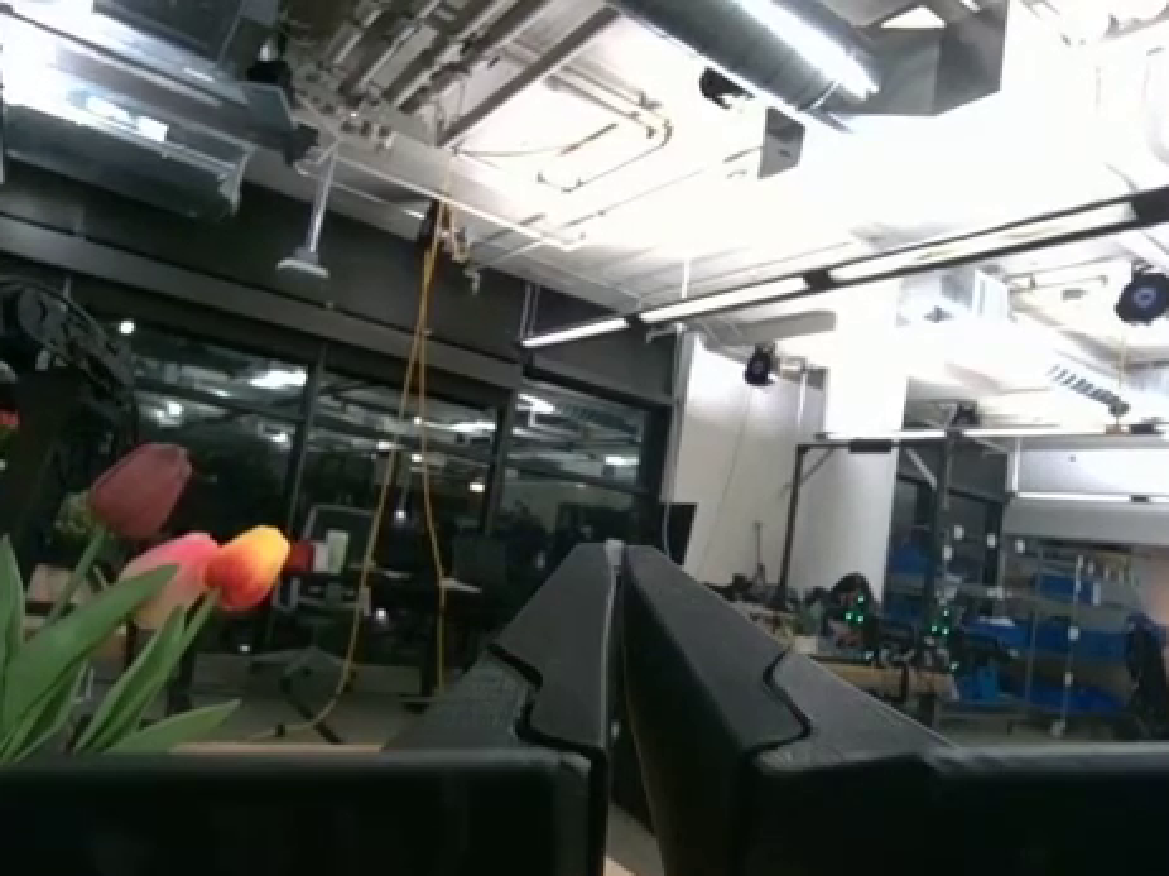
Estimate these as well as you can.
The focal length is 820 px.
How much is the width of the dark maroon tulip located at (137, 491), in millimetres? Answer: Around 32 mm
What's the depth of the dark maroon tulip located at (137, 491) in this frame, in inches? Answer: Around 14.9 in
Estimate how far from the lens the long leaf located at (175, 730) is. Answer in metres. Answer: Around 0.339 m
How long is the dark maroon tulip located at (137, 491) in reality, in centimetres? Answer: Around 4.5 cm
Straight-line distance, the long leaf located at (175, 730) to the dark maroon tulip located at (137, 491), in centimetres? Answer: Around 11.1 cm
